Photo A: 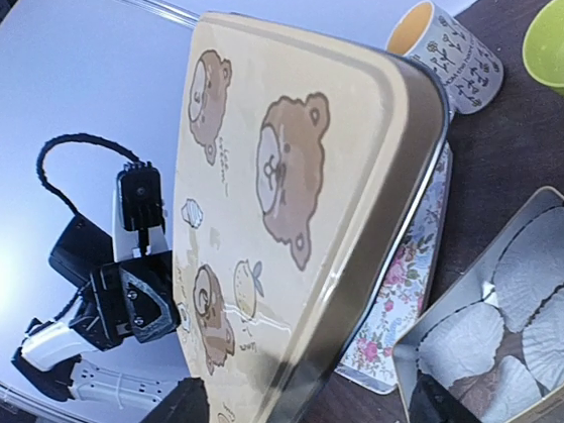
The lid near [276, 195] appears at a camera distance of 8.8 cm.
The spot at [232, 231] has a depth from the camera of 11.3 cm.
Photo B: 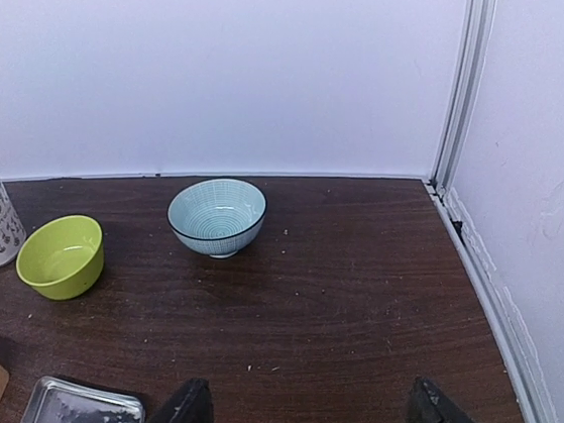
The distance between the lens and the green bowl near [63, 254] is 37.1 cm.
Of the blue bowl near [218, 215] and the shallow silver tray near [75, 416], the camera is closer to the shallow silver tray.
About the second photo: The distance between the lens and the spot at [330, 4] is 40.3 cm.
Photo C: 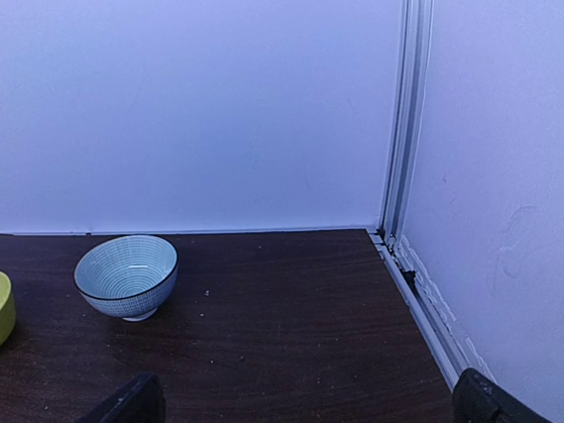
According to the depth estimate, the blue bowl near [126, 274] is 35.3 cm from the camera.
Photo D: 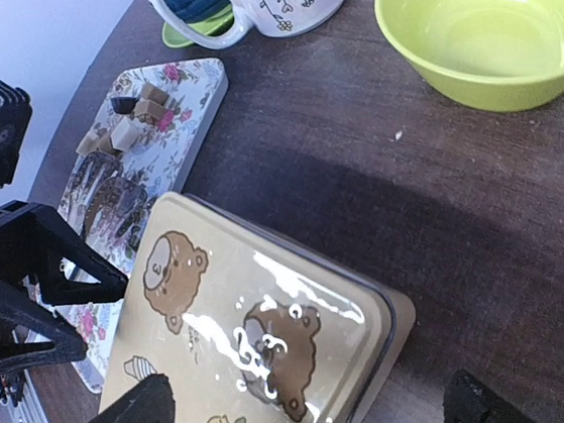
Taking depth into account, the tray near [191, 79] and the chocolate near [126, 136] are 8.2 cm apart.
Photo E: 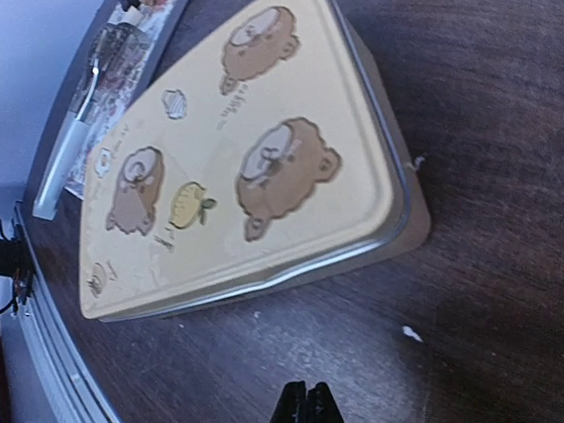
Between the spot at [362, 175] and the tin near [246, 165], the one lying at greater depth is the tin near [246, 165].
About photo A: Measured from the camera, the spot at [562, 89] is 18.6 cm away.
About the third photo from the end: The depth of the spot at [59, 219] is 48.8 cm.
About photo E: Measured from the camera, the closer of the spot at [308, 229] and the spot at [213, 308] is the spot at [308, 229].
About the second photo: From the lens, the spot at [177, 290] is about 35.4 cm away.
